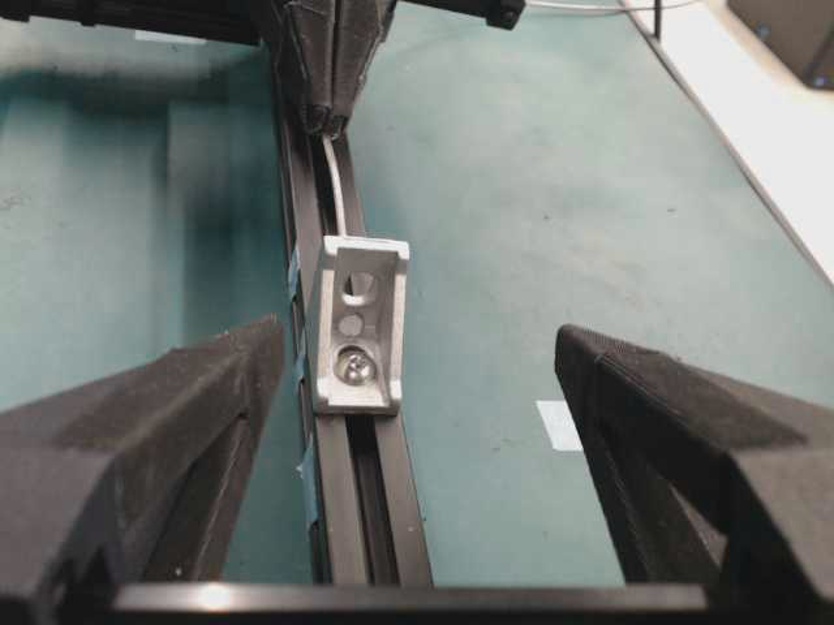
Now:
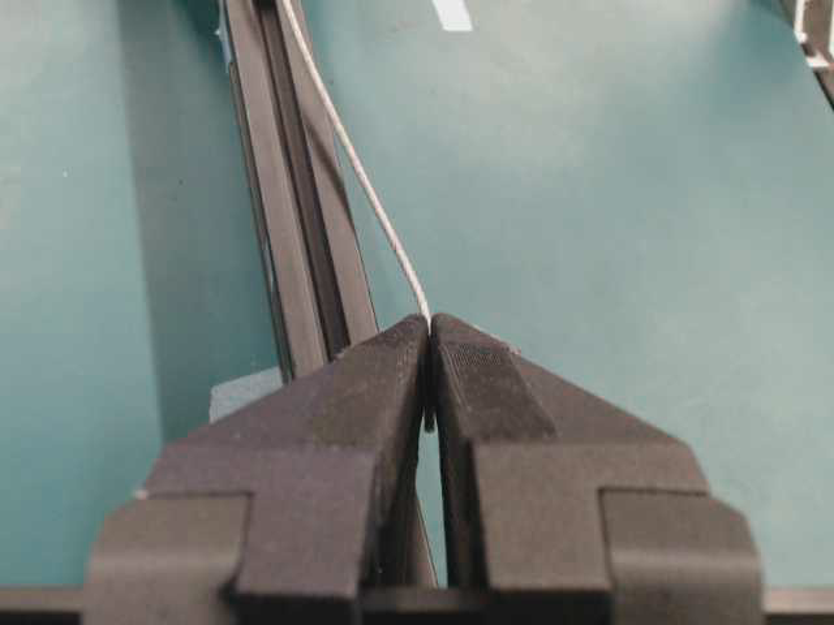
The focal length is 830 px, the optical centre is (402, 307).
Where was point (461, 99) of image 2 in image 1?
[584, 546]
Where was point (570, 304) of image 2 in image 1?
out of view
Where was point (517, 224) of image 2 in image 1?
out of view
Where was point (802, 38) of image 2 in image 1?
out of view
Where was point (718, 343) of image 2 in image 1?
out of view
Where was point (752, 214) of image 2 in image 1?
out of view
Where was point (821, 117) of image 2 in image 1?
out of view
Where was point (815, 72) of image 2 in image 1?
out of view
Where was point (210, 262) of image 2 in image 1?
out of view
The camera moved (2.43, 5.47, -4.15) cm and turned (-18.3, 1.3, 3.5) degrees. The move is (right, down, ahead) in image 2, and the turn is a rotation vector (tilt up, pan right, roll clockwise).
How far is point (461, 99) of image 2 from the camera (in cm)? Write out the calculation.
Match in image 1: (584, 546)
Lens distortion: small
Corrected for the turn = (584, 546) rotated by (18.3, -1.3, -3.5) degrees = (564, 264)
Parallax in y = 264 - 99 = 165 px
Pixels from centre = 264 - 307 = -43 px
Depth = (focal length * move down - pixels from centre * move ahead) / parallax = (830 * 5.47 - (-43) * (-4.15)) / 165 = (4540.1 - 178.45) / 165 = 4361.65 / 165 = 26.4 cm
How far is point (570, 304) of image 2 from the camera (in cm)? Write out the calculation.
Match in image 1: out of view, so can't triangulate
Estimated depth ~ 23.3 cm
